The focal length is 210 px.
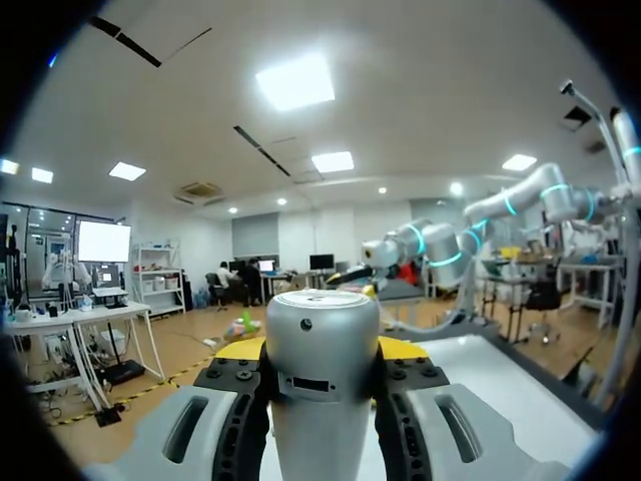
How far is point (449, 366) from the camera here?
16.68 inches

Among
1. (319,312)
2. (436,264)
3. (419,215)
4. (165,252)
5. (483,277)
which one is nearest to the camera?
(319,312)

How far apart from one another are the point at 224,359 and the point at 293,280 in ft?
15.484

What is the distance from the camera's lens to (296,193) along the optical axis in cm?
445.0

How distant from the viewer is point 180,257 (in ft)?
14.143

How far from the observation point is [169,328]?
8.985ft

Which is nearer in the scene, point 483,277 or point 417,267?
point 483,277

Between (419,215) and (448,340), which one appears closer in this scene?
(448,340)

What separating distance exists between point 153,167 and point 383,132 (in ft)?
11.362

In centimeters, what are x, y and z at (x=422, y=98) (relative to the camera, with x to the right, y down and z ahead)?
(103.4, -159.4, 168.1)

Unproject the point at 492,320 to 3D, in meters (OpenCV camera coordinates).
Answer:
(1.753, 0.761, 1.624)

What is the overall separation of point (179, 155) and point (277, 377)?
3.310 meters

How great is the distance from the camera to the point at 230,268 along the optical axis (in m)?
5.636

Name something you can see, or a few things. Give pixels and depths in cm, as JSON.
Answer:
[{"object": "probe", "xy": [324, 381], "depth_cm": 7.1}]

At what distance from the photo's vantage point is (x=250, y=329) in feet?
7.983

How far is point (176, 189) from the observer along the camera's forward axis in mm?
3385

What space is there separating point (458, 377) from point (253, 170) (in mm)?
3668

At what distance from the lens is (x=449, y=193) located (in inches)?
186.03
